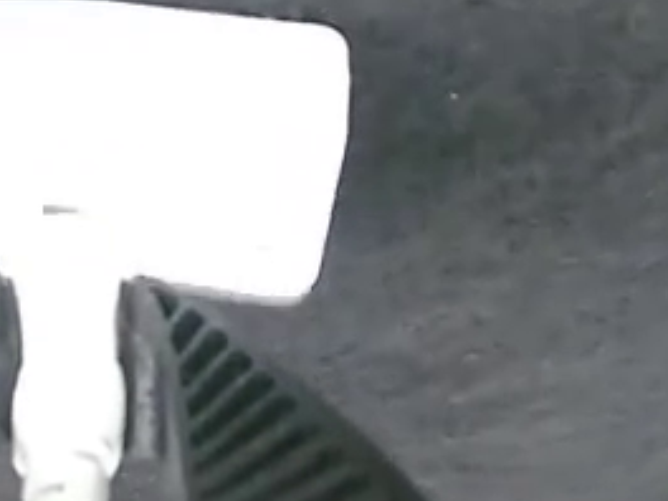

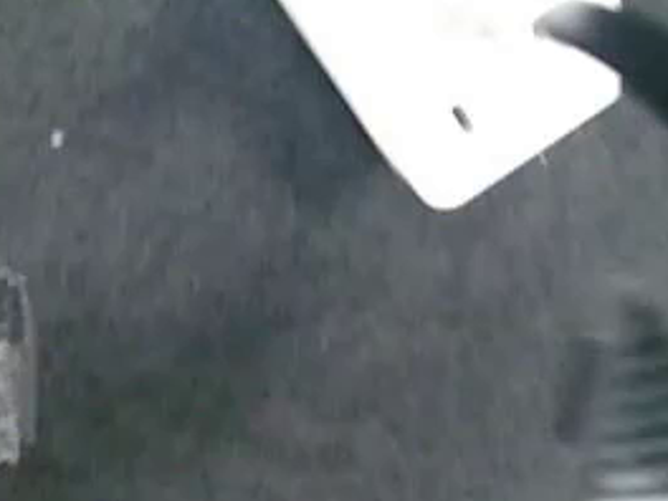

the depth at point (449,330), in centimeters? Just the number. 18.1
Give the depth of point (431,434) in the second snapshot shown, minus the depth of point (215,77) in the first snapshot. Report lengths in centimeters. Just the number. 5.7
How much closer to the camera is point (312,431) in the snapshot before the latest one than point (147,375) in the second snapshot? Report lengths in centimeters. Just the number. 5.8
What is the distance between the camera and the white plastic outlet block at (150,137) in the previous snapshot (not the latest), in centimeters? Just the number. 13.0
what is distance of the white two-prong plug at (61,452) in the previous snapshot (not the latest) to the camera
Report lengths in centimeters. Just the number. 11.8
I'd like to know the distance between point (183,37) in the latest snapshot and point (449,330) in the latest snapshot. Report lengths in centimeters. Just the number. 6.4
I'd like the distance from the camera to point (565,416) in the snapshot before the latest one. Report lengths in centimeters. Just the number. 18.5
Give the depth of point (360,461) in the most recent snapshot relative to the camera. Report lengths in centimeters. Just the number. 18.6
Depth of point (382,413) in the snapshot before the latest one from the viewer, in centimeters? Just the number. 18.4
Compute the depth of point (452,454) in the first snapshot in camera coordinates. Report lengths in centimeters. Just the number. 19.0
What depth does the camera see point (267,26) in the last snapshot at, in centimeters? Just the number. 14.8
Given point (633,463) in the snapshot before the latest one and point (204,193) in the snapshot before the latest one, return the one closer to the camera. point (204,193) in the snapshot before the latest one
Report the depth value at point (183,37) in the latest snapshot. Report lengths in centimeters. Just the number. 14.4
